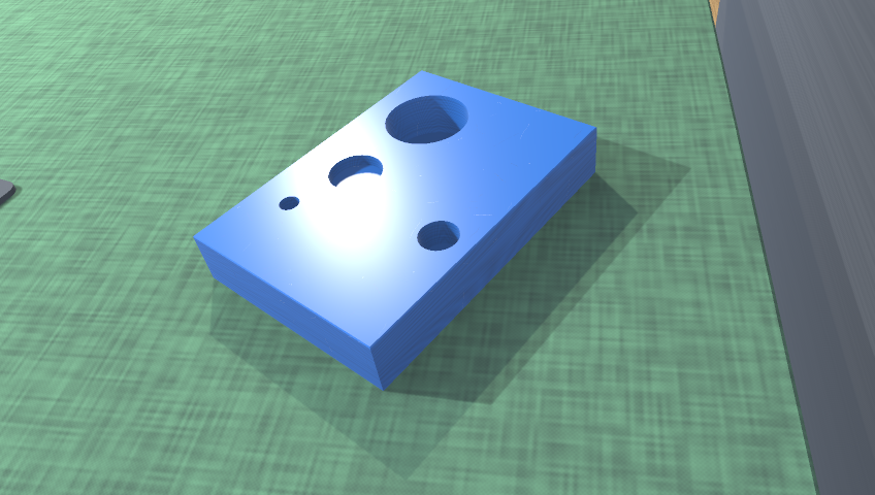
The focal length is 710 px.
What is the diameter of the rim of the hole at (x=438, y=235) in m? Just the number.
0.020
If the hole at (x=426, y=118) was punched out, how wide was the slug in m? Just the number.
0.047
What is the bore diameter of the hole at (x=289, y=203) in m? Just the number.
0.011
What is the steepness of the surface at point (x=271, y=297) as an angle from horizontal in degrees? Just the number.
90
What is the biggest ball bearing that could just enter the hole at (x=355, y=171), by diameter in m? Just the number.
0.029
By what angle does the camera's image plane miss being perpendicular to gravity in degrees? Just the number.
46
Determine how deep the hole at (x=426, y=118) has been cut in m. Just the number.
0.026
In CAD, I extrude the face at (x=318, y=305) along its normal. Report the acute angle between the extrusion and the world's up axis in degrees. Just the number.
0
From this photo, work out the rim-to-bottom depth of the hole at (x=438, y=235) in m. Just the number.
0.015
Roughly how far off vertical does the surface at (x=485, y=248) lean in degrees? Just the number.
0
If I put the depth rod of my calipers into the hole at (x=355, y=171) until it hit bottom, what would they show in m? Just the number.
0.007
